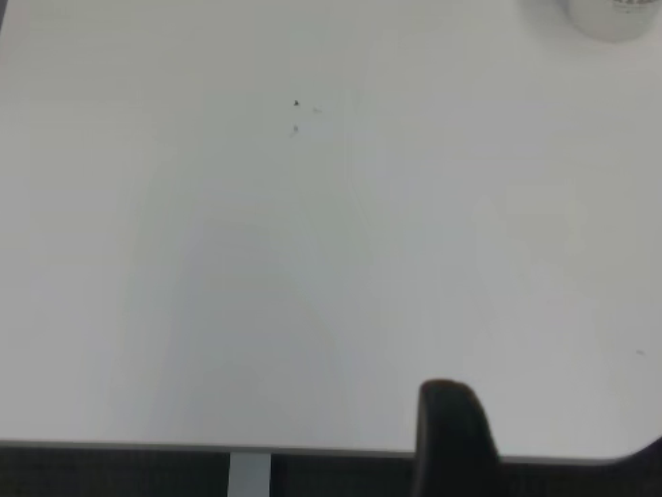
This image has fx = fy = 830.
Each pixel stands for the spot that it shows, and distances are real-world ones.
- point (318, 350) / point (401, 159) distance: 0.144 meters
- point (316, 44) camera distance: 0.596 meters
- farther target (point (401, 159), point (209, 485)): Point (209, 485)
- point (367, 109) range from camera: 0.572 meters
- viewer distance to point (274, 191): 0.546 meters
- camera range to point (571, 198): 0.539 meters
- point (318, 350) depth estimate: 0.499 meters
